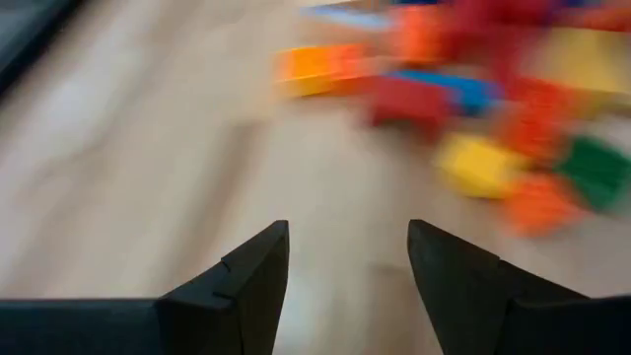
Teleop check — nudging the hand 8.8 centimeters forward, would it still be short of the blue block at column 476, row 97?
yes

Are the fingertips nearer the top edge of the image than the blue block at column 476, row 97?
no

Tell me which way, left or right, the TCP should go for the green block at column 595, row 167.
right

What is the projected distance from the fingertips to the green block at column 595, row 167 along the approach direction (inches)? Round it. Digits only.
4

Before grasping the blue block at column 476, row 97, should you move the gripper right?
yes

